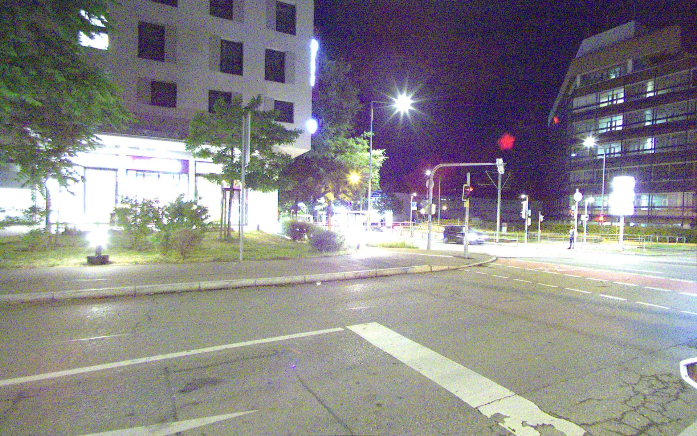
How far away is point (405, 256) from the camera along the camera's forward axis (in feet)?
38.2

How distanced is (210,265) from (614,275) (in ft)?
36.1

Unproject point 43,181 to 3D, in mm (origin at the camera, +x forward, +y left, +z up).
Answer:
(8603, 7398, 913)

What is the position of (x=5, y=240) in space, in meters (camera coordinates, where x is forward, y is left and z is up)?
(10.86, 10.50, -0.58)

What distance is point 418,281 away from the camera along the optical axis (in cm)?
827

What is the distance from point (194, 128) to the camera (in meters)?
13.6

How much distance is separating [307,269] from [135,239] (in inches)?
294

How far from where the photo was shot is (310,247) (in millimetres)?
12241

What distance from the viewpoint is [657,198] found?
4880 centimetres

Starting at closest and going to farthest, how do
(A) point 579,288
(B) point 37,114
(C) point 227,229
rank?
(A) point 579,288 → (B) point 37,114 → (C) point 227,229

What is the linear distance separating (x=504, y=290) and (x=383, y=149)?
87.2 feet

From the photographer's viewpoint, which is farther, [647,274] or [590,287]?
[647,274]

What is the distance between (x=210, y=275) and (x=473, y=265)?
8.17 meters

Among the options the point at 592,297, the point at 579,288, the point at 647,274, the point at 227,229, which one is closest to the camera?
the point at 592,297

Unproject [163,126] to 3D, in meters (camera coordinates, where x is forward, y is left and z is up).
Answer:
(18.86, 9.89, 4.76)

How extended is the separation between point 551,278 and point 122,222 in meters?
11.9

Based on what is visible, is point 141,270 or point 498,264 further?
point 498,264

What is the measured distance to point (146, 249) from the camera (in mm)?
10252

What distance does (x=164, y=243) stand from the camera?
9.67 m

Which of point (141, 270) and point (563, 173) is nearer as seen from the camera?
point (141, 270)

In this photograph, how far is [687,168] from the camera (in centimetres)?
4624

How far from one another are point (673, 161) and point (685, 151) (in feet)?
6.25

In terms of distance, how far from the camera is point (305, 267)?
890 cm
